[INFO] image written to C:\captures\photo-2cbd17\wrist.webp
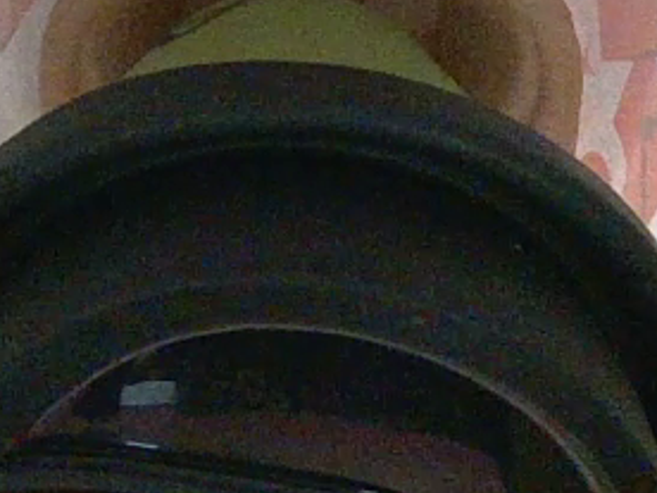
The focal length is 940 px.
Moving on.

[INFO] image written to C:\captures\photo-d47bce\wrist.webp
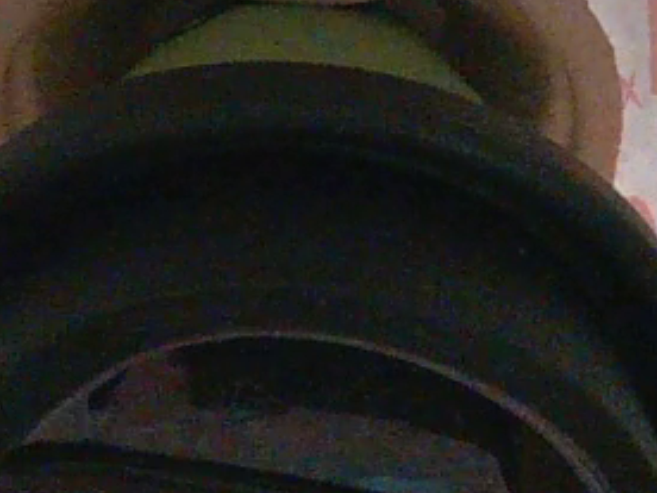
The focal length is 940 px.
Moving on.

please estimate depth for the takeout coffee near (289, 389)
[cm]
7.4 cm from the camera.
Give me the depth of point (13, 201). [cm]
Close to 7.7 cm.
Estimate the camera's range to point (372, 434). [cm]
I'd say 7.6 cm.
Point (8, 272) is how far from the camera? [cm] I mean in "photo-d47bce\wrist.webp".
Point (8, 272) sits about 8.0 cm away.
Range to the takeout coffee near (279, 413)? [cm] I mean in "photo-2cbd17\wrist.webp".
Maybe 7.5 cm.
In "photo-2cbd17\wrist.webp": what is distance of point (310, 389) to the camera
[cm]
Looks like 7.4 cm.
